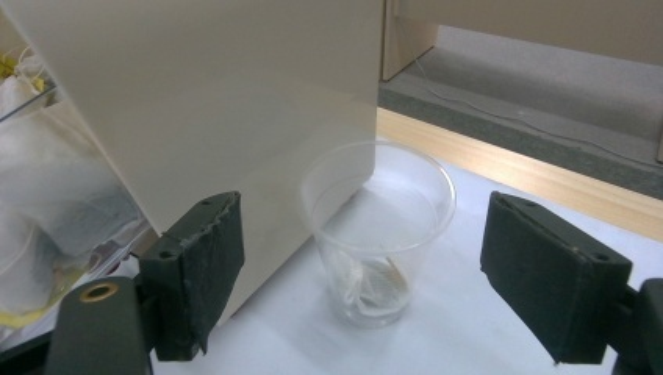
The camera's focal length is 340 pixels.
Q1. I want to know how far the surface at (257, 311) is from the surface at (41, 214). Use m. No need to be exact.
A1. 0.14

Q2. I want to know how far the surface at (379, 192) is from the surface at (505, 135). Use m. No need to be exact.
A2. 1.36

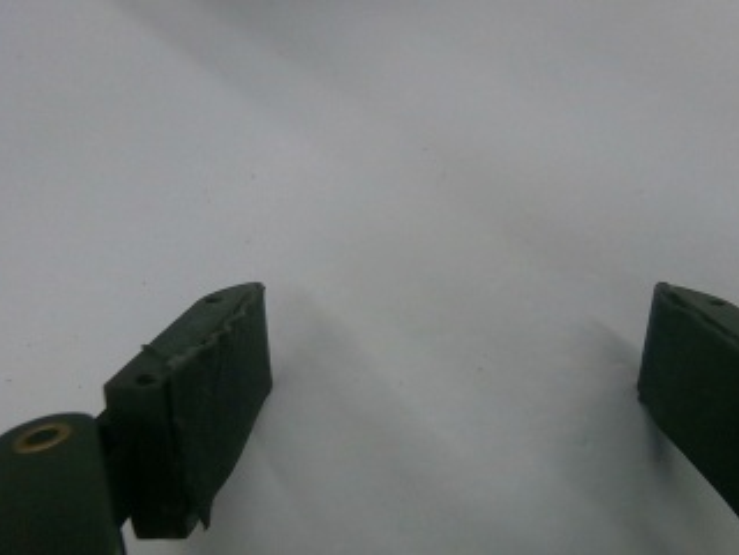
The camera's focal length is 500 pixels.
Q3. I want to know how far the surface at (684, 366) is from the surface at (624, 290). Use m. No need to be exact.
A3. 0.04

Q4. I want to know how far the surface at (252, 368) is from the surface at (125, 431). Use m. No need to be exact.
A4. 0.02

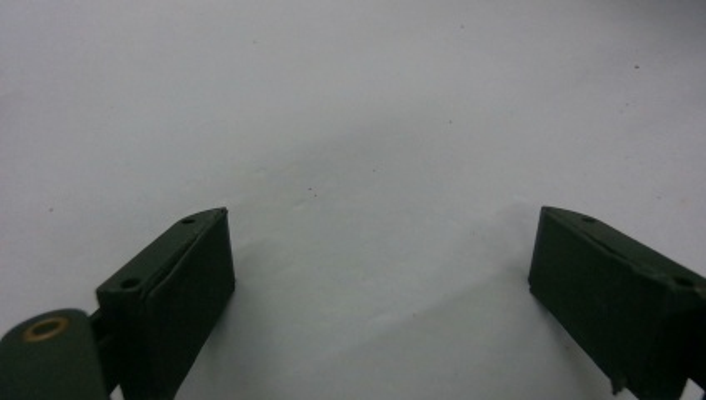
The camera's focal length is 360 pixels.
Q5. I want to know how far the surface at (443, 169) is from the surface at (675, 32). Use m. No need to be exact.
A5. 0.16

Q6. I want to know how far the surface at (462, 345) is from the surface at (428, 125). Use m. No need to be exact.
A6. 0.09

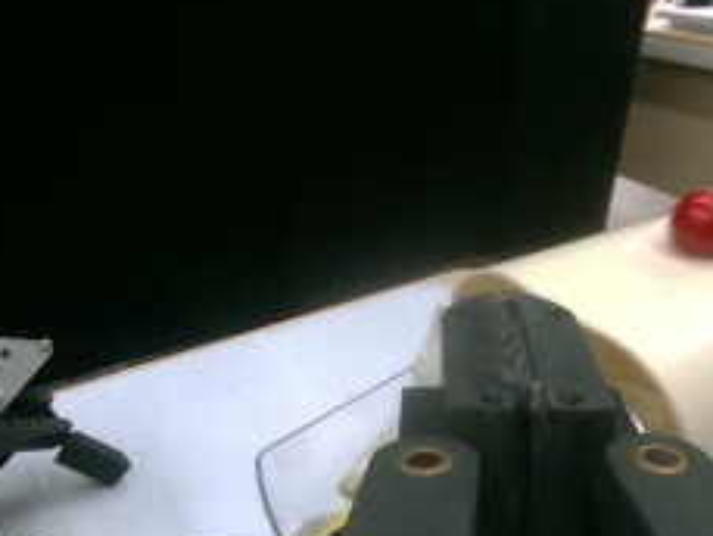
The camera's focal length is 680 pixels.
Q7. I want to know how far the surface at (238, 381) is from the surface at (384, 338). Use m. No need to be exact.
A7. 0.13

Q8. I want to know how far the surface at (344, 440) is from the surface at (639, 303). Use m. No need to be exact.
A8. 0.12

